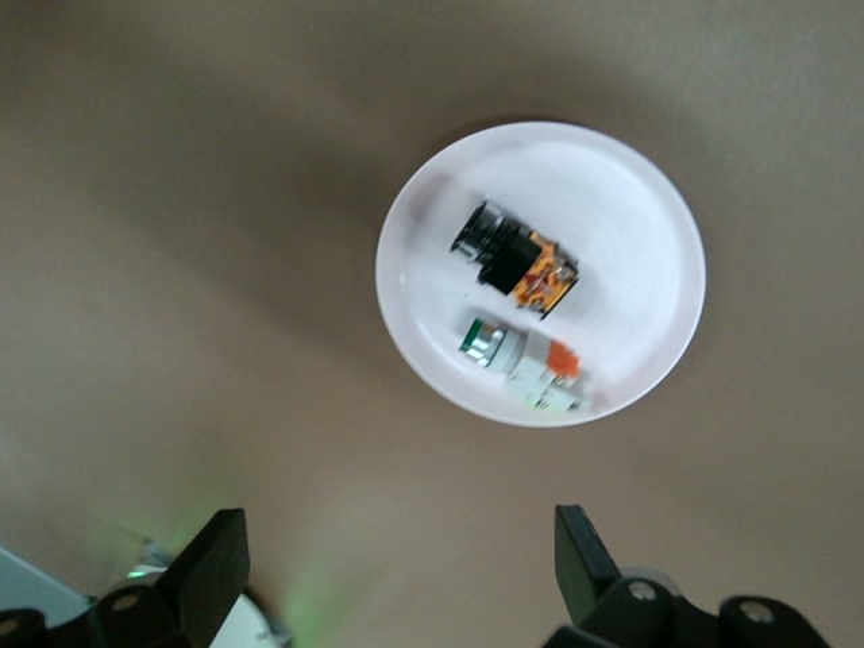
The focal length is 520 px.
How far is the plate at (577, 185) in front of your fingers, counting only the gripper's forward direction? It's 0.130 m.
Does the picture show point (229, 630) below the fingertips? Yes.
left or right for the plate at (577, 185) From what I can see, right.
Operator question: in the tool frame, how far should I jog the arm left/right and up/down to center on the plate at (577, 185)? Go 0.088 m right and 0.121 m up.
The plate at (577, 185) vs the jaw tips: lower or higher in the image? The plate at (577, 185) is higher in the image.
